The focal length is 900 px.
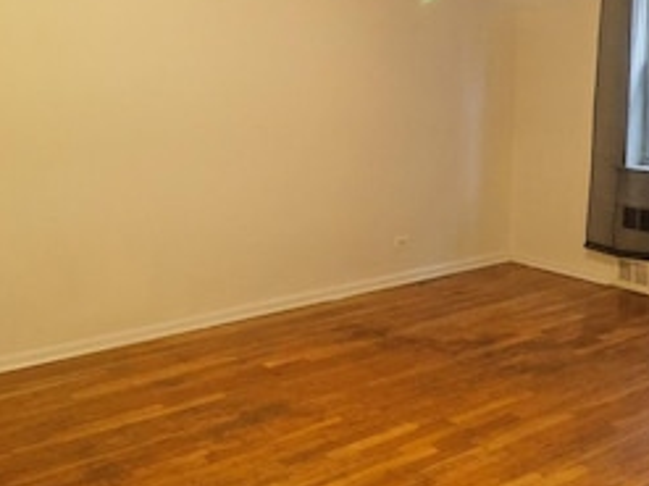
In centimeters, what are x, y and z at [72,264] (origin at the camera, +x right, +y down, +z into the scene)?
(-129, 11, 450)

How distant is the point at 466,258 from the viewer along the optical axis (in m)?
6.53

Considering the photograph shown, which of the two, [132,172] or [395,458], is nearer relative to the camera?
[395,458]

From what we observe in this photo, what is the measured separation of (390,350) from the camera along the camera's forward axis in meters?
4.76

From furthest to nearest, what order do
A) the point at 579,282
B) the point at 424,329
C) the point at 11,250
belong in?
the point at 579,282
the point at 424,329
the point at 11,250

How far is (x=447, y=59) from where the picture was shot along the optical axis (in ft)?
20.1

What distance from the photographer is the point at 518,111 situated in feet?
21.7

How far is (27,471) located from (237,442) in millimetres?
826

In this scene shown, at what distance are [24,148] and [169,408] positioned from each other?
144 cm

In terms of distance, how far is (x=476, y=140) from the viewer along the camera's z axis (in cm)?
641

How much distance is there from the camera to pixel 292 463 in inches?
134

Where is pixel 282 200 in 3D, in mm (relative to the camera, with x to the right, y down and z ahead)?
(-259, -246, 5351)

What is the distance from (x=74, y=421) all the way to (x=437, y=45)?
140 inches

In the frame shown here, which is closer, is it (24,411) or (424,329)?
(24,411)

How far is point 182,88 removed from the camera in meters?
4.78

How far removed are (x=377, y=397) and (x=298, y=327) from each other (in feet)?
3.69

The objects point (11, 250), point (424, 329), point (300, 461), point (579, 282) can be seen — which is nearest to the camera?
point (300, 461)

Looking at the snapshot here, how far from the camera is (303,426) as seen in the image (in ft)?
12.4

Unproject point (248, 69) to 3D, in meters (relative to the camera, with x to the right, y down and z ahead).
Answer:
(-0.44, -0.97, 5.05)

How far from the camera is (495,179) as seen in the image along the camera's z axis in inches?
260

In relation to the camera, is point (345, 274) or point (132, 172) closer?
point (132, 172)

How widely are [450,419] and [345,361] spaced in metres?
0.84

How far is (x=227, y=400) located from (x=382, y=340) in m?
1.18
